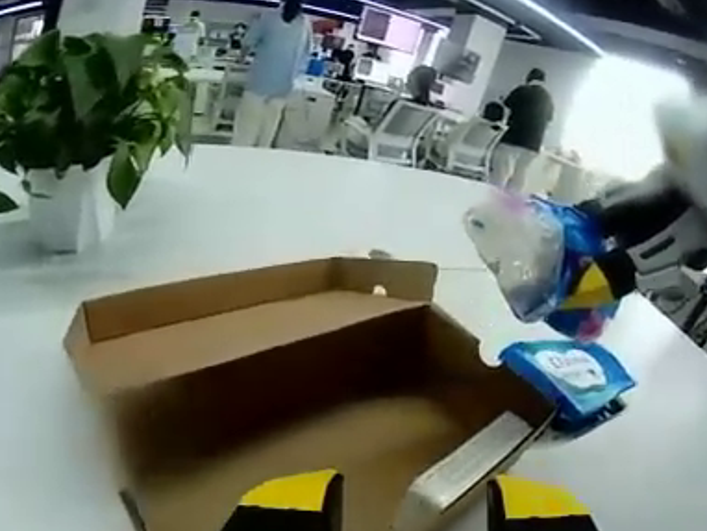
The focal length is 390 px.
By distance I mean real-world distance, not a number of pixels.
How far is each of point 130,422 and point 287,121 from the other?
9.565ft

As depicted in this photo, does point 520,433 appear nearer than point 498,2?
Yes

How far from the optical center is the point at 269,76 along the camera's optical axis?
237.2cm

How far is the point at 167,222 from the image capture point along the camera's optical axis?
55.1 centimetres

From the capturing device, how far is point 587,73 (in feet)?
12.72

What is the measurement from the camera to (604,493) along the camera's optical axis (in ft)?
0.93

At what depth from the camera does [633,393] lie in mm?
434

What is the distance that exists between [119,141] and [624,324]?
2.802 ft

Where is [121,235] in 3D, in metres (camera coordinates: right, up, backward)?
(-0.338, 0.047, -0.492)

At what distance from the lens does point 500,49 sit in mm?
4845

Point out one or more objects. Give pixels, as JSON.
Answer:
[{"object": "window", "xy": [620, 121]}]

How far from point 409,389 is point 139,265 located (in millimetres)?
362

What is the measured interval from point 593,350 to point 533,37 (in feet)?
18.41

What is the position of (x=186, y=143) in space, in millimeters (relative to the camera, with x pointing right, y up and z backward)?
(-245, 176, -508)

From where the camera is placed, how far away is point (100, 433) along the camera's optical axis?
0.813 ft

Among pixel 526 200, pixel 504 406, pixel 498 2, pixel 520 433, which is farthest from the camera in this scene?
pixel 498 2

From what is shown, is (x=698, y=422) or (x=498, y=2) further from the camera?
(x=498, y=2)

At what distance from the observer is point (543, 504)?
0.249ft
